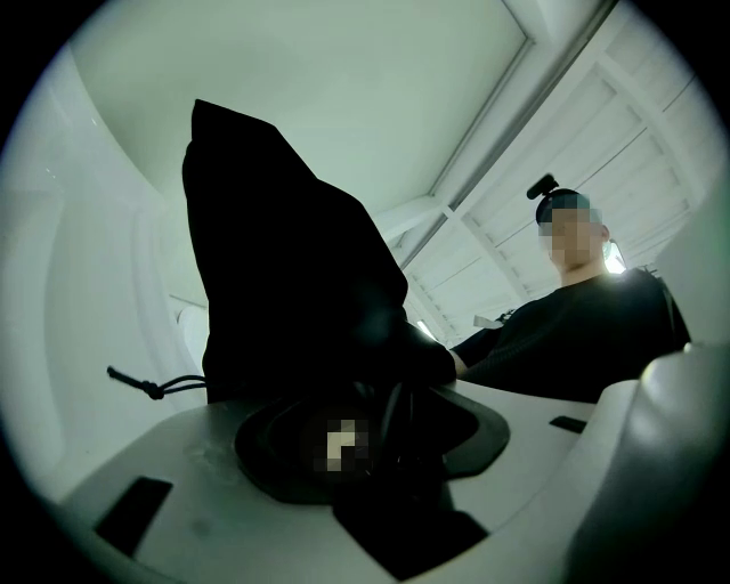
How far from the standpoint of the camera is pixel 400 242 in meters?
2.465

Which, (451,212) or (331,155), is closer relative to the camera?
(331,155)

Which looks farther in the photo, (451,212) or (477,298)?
(477,298)

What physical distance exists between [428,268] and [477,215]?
120.5cm

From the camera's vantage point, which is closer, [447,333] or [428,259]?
[428,259]

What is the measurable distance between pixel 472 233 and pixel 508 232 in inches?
14.89

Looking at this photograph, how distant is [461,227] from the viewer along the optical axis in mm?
1629

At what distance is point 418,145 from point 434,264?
6.190 ft

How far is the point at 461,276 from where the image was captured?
224.5cm

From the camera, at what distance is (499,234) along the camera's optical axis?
1.514 m

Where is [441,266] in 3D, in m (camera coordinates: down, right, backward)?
(-0.365, 1.141, -2.419)

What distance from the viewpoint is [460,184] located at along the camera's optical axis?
4.223 feet

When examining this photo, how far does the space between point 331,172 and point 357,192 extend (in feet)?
0.901

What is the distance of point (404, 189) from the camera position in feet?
4.081

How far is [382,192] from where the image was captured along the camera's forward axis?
3.654ft

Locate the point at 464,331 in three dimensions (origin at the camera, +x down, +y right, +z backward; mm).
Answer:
(745, 1828, -2864)

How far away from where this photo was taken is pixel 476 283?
211.0 centimetres
